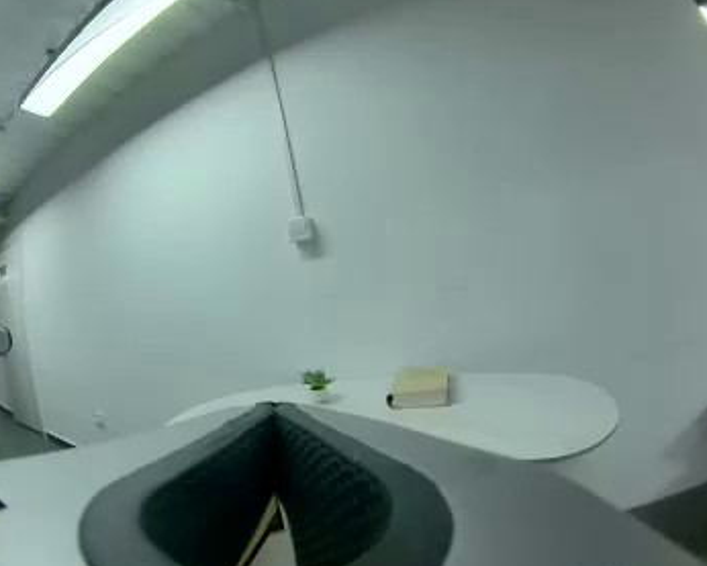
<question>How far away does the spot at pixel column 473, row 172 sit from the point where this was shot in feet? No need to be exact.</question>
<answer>Looks like 3 ft.</answer>
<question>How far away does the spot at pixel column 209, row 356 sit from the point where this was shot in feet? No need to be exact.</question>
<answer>Looks like 5 ft.</answer>
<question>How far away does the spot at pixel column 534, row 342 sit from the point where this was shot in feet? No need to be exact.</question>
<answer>Looks like 3 ft.</answer>
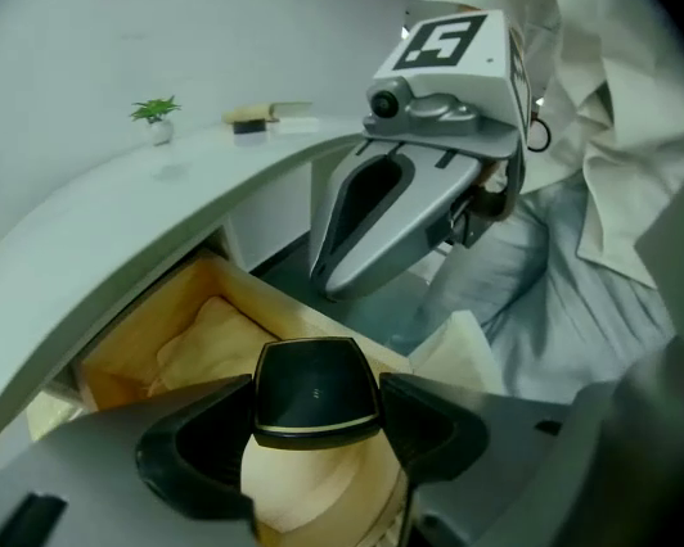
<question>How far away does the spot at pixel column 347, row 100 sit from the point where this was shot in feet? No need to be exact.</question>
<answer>Looks like 3 ft.</answer>
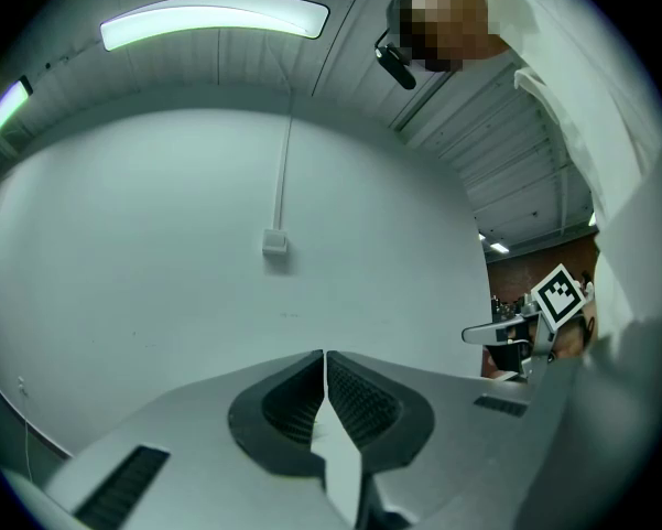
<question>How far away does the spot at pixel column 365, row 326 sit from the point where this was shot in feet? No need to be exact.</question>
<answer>Looks like 2 ft.</answer>
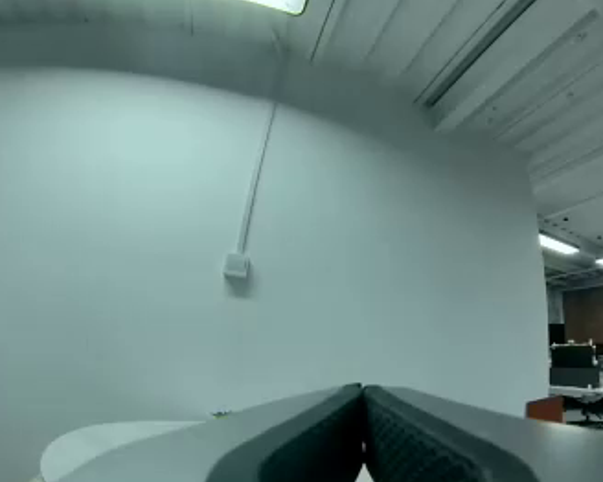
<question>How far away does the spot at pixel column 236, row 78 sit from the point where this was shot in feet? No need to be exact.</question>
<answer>Looks like 5 ft.</answer>
